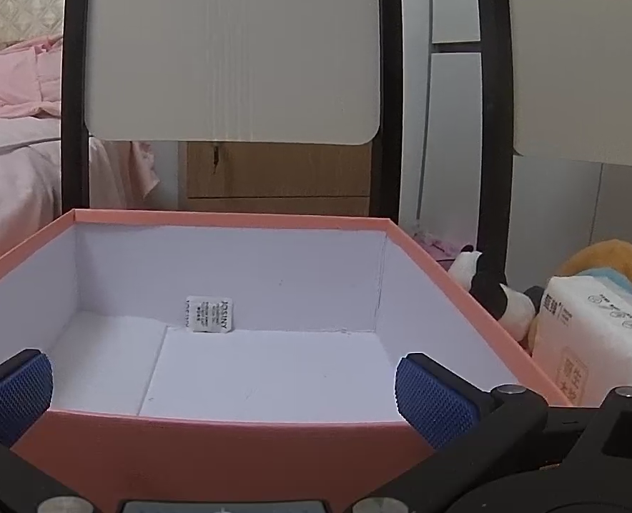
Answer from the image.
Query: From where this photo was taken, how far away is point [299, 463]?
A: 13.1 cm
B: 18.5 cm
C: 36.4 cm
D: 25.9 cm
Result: B: 18.5 cm
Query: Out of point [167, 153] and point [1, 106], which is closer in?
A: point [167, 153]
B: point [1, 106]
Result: B: point [1, 106]
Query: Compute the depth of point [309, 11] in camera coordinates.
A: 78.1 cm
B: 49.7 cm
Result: B: 49.7 cm
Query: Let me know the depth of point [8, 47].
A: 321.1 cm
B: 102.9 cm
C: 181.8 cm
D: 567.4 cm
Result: B: 102.9 cm
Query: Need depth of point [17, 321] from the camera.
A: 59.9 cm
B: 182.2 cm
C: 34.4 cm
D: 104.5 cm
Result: C: 34.4 cm
